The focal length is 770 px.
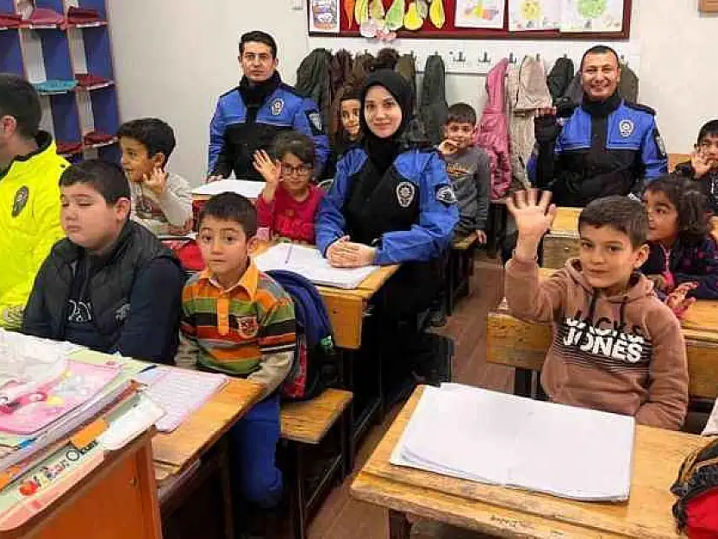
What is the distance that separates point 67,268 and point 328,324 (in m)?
0.74

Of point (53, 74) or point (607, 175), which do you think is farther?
point (53, 74)

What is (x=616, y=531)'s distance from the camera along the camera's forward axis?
122 centimetres

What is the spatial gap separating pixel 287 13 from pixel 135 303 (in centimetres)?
405

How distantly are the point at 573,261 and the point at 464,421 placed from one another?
745mm

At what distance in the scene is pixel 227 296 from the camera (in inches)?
82.9

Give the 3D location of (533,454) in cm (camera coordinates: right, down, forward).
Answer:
(32, 34, 140)

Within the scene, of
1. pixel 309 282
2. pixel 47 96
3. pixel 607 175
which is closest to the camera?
pixel 309 282

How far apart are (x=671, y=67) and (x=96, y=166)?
3.74 meters

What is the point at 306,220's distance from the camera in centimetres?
319

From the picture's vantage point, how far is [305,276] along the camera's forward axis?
262 centimetres

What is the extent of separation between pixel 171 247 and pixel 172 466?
1.63 metres

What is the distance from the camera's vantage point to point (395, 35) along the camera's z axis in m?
5.25

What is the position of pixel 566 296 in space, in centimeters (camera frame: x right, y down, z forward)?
(55, 7, 199)

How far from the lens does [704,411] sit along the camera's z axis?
2.58 m

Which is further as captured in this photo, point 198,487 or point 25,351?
point 198,487

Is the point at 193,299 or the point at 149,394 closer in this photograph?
the point at 149,394

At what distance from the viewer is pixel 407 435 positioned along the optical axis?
1456 mm

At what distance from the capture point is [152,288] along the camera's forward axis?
2040 millimetres

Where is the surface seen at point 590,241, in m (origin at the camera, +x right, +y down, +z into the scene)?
(0.59, -0.07, 1.93)

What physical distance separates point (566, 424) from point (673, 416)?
590 mm

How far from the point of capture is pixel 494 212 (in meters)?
5.03

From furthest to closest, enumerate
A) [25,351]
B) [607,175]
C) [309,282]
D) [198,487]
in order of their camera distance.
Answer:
[607,175] > [309,282] > [198,487] > [25,351]
